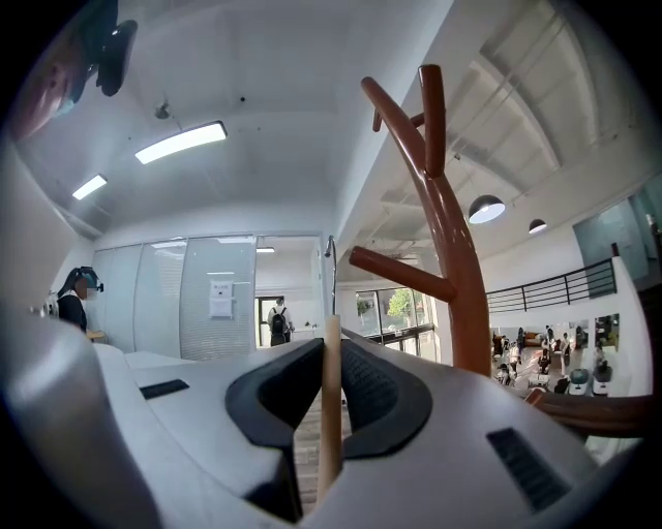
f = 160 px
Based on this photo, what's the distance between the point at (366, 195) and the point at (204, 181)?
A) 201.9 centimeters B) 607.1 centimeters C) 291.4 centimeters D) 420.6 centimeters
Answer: C)
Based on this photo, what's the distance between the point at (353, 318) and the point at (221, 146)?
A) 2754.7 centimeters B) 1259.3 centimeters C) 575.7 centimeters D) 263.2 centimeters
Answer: C)
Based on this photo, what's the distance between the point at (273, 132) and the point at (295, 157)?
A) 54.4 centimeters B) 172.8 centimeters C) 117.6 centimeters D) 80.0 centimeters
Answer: A)
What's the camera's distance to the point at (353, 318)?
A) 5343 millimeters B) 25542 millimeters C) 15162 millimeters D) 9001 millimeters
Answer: A)
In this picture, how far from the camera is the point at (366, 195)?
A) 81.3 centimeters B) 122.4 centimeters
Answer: B)
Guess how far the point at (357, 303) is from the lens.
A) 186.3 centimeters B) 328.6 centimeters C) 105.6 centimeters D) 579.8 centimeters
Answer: D)
